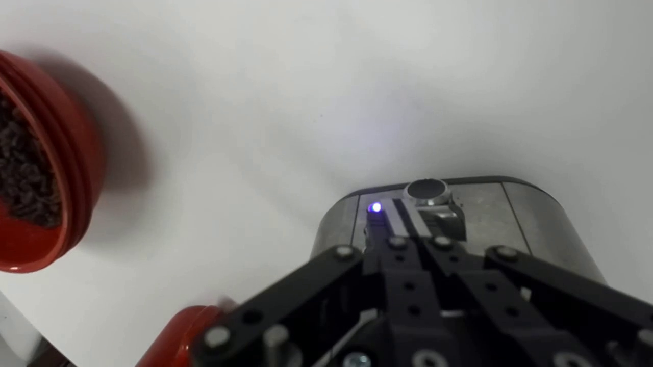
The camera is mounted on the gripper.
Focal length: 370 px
**How far off is pixel <224, 19> from whoever took this picture? I need it in millimetres.**
About 223 mm.

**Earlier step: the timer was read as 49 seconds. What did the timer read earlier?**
The timer read 49 seconds.

**Tell me the distance from the viewpoint to pixel <179, 128>. I need it in millimetres.**
Depth: 264 mm.

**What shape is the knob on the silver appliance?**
The knob is round.

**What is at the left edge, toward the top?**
It is a red bowl-like container with dark brown pieces inside.

**How far back from the lens is the round knob at <427, 190>? I need it in millimetres.**
The round knob at <427, 190> sits about 189 mm away.

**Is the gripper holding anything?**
It's hard to tell, because the gripper's dark parts hide whatever may be between or below its jaws.

